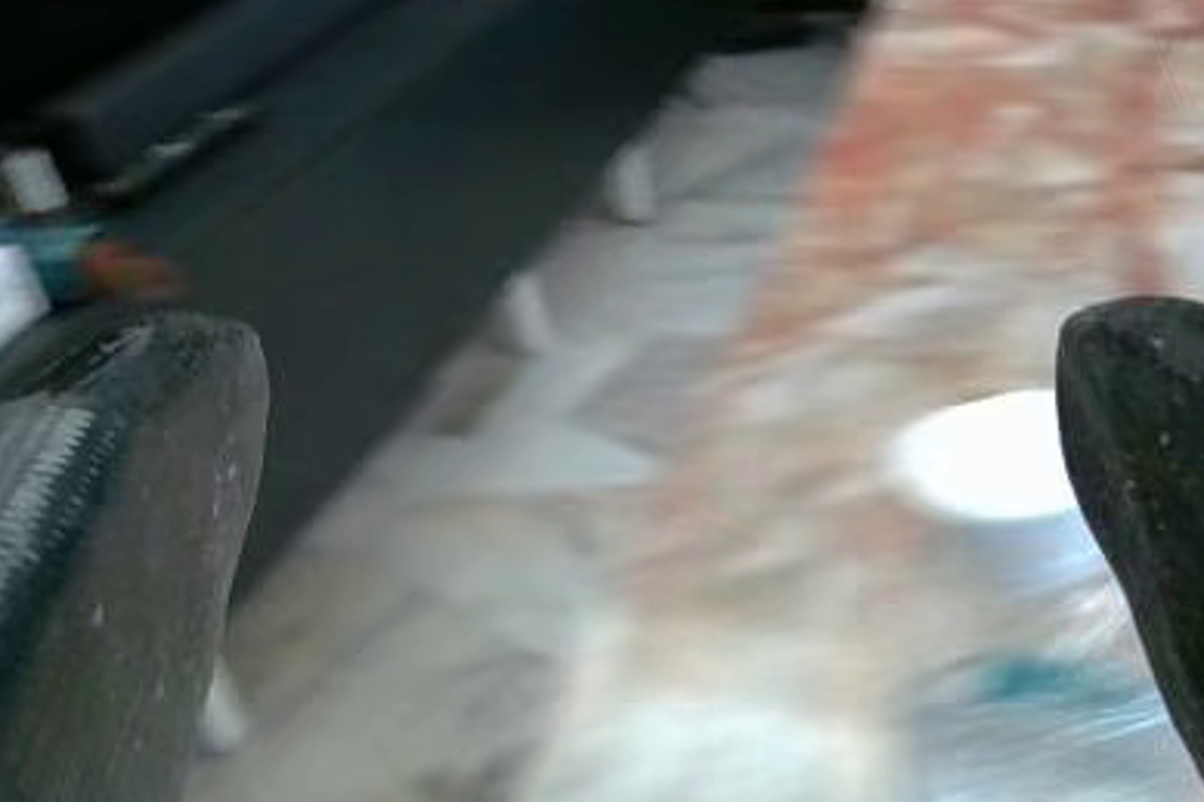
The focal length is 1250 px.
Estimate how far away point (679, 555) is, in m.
0.39
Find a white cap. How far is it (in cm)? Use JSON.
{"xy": [976, 466], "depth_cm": 19.2}
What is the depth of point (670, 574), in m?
0.38
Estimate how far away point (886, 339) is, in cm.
46.0
